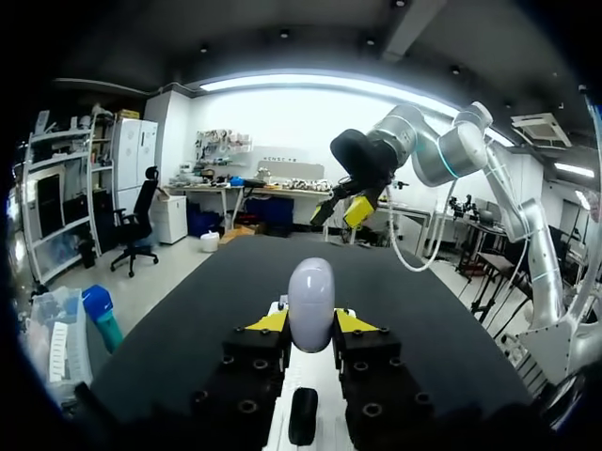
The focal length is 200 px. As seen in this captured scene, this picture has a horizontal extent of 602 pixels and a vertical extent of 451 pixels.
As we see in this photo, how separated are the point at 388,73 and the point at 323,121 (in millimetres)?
1341

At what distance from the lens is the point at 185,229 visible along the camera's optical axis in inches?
97.57

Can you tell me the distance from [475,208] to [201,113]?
5087 mm

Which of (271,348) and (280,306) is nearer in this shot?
(271,348)

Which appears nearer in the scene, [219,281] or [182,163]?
[219,281]

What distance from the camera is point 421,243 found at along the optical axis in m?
2.447

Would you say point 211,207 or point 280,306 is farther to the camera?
point 211,207

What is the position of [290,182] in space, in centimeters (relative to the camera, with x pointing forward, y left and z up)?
(278.6, 35.8, 77.6)

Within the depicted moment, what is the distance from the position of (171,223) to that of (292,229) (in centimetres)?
181.6

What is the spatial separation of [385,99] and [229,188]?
9.385 feet

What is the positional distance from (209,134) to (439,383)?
3.913 metres

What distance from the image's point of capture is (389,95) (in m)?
2.549

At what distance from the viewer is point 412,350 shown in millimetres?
265

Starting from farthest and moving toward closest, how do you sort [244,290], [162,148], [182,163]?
[182,163] > [162,148] > [244,290]

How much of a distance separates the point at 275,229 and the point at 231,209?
0.794 m

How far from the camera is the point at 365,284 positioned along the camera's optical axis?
47.3 cm

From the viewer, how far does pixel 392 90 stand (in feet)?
7.113

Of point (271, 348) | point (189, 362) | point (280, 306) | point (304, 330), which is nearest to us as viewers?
point (271, 348)

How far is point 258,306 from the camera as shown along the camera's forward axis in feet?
1.163

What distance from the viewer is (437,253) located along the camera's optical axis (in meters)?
2.926

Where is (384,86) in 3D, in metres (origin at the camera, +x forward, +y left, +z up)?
(2.129, -0.996, 2.155)

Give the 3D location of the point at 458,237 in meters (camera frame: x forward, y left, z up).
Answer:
(3.055, -2.720, -0.016)

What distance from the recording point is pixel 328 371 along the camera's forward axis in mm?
224
